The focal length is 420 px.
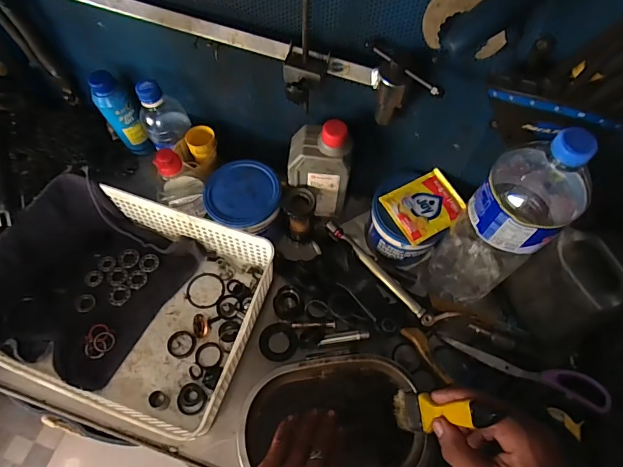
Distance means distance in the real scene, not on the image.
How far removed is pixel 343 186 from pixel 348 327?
191mm

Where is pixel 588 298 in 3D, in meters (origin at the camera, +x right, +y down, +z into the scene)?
(0.289, 0.068, 0.435)

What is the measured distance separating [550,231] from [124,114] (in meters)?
0.560

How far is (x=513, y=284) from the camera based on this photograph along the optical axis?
563 mm

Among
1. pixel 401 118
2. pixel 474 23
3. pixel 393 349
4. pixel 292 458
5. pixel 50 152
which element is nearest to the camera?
pixel 474 23

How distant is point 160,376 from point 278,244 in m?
0.234

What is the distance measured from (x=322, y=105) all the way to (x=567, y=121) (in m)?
0.267

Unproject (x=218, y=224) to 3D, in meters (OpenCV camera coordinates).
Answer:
(-0.123, -0.011, 0.551)

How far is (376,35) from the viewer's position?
429 mm

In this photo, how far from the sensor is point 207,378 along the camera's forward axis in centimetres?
51.8

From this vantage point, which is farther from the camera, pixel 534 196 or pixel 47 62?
pixel 47 62

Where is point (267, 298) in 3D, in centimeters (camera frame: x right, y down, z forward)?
(-6.1, 8.9, 57.0)

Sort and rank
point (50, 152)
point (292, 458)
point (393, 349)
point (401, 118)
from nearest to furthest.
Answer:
point (292, 458)
point (401, 118)
point (393, 349)
point (50, 152)

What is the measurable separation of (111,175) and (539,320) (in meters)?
0.647

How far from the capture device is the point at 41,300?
562mm

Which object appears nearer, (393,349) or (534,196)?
(534,196)

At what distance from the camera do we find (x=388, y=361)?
0.524m

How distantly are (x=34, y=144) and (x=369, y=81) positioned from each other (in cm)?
50.4

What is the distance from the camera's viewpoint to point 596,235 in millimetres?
424

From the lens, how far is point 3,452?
121.7 centimetres

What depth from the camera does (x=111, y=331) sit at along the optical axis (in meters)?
0.539

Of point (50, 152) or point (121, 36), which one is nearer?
point (121, 36)

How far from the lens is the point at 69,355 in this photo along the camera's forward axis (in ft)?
1.709
